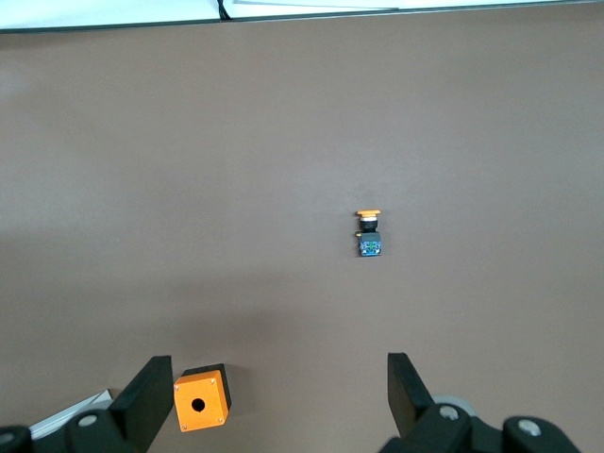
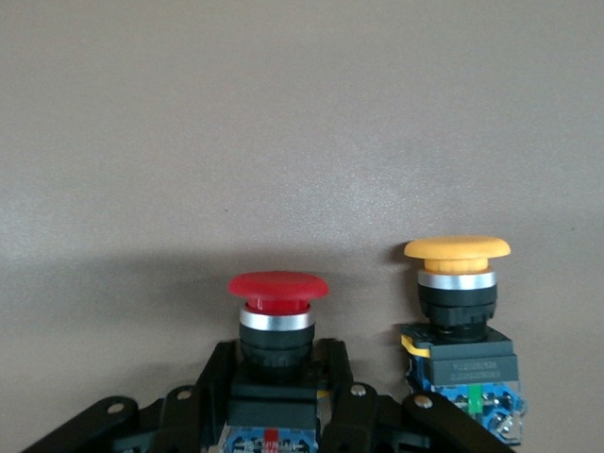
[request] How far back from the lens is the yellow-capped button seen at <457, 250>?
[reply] Looks like 0.130 m.
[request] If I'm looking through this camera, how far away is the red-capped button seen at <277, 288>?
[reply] I'd estimate 0.129 m.
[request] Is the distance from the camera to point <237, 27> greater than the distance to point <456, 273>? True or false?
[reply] True
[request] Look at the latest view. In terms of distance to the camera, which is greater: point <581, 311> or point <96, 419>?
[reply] It would be point <581, 311>.
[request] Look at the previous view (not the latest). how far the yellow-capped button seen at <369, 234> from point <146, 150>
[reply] Straight line: 0.411 m.
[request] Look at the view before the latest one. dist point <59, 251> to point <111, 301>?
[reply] About 0.127 m, straight-line.
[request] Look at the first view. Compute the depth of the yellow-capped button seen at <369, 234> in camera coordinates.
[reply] I'd estimate 0.608 m.
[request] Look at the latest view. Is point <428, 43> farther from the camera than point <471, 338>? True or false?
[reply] True
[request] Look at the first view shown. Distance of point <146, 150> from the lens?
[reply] I'd say 0.635 m.
